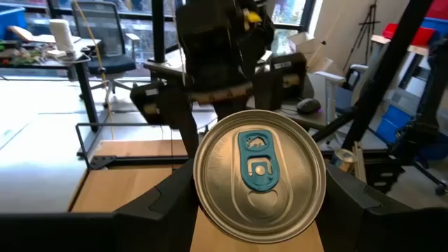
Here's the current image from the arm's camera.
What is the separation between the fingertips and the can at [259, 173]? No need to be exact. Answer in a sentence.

From the fingertips, the distance to the can at [259, 173] comes to 1 in.

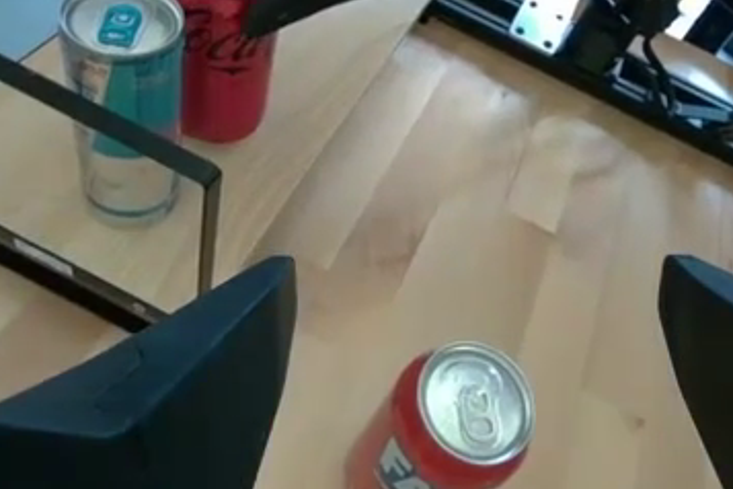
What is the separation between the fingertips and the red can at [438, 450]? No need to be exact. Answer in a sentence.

From the fingertips, the distance to the red can at [438, 450] comes to 7 in.

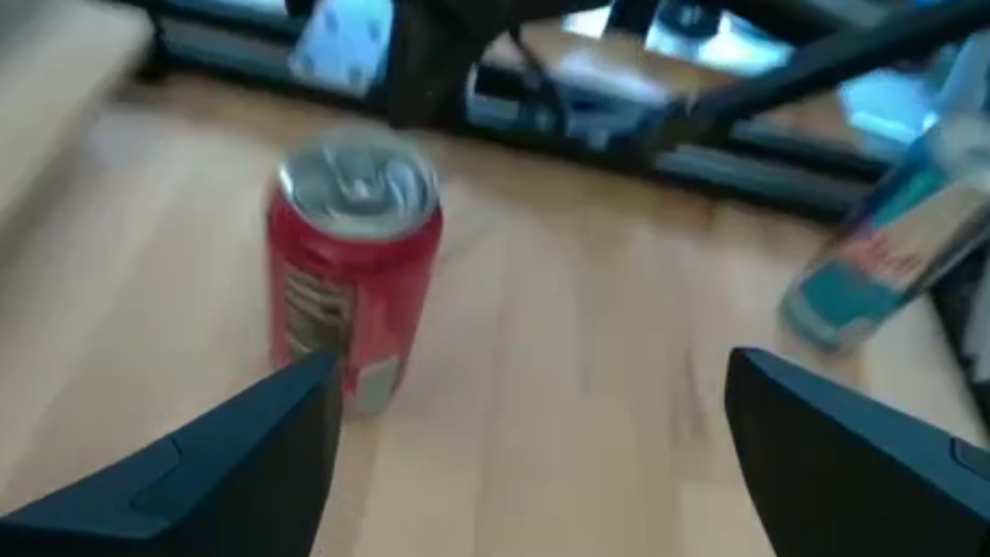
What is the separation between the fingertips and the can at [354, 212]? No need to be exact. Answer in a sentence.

From the fingertips, the distance to the can at [354, 212] comes to 5 in.

